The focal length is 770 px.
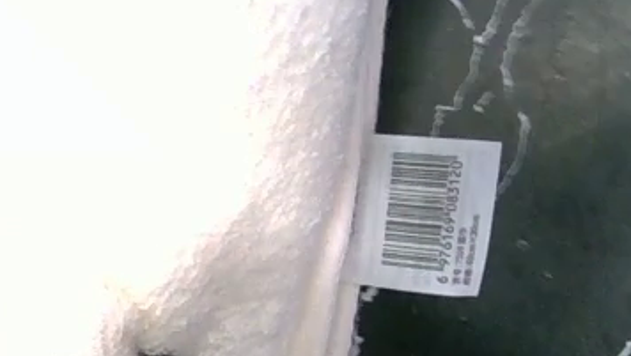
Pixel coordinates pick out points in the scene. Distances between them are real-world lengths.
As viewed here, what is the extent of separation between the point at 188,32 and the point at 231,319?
1.96 inches

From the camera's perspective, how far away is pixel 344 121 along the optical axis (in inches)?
5.39

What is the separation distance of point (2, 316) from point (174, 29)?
0.196ft

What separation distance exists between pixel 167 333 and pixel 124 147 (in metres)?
0.033

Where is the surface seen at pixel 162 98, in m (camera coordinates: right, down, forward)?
(-0.025, -0.013, 0.126)

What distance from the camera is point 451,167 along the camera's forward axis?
15.9 cm

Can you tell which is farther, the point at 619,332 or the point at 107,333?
the point at 619,332

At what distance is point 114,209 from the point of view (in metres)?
0.128

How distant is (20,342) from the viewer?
12.9 cm

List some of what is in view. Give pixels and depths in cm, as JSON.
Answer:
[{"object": "small barcode label", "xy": [426, 213], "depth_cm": 16.0}, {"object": "white terry", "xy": [160, 116], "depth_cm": 12.6}]

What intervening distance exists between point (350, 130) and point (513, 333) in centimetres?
5.2

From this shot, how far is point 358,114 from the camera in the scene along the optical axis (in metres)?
0.154

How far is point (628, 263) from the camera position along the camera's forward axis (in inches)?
5.88

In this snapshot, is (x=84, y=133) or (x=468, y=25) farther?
(x=468, y=25)

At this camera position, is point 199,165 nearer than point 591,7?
Yes

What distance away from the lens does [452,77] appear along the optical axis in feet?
0.520

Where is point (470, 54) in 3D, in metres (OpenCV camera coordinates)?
(0.028, -0.023, 0.158)

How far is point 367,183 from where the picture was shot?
0.164 meters
